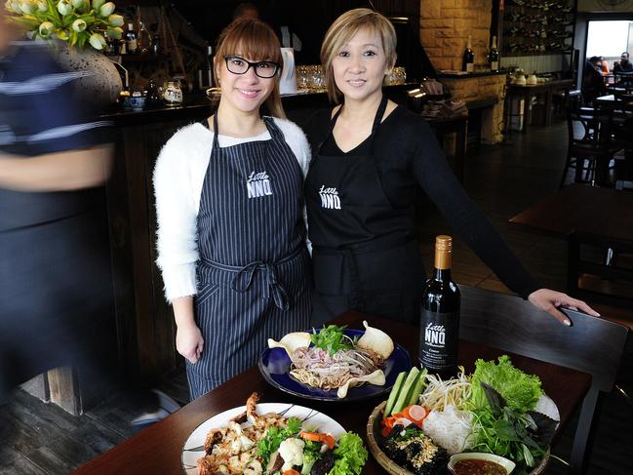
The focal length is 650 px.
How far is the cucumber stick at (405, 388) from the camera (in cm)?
130.1
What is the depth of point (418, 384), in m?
1.327
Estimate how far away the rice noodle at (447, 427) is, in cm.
120.4
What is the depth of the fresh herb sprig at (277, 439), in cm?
114.1
